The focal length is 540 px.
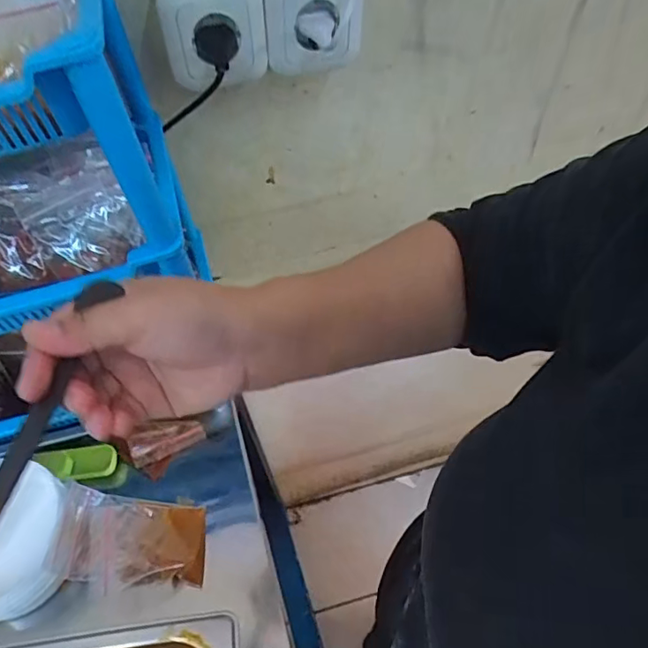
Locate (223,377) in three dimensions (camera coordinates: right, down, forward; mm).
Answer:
(-51, 27, 271)

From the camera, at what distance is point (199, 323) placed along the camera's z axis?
0.256 m

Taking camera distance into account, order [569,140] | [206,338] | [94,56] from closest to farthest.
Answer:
[206,338] → [94,56] → [569,140]

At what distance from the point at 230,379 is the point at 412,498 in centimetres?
118.7

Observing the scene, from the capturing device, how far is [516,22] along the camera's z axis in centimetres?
57.4

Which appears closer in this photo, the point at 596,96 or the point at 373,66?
the point at 373,66

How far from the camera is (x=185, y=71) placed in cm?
45.1

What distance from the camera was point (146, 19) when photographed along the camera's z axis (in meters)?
0.460

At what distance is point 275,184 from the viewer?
24.07 inches

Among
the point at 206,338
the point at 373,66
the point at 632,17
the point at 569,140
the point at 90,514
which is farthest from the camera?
the point at 569,140

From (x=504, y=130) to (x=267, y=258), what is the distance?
1.053 ft

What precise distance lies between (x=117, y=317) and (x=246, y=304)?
0.203 feet

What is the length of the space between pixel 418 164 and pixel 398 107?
0.289 feet

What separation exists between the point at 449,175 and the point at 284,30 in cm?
29.9

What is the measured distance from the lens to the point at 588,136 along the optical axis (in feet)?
2.316

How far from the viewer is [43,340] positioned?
0.238 meters

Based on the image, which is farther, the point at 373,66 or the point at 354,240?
the point at 354,240

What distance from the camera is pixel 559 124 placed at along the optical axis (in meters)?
0.679

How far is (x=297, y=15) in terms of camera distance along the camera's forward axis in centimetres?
43.9

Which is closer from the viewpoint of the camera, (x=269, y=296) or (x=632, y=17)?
(x=269, y=296)

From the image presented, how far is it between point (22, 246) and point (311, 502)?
101.6cm

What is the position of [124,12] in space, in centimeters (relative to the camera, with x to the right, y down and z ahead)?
(-17.0, -26.3, 46.7)

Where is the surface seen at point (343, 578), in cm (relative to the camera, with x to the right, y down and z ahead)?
(4.4, 56.9, 118.2)
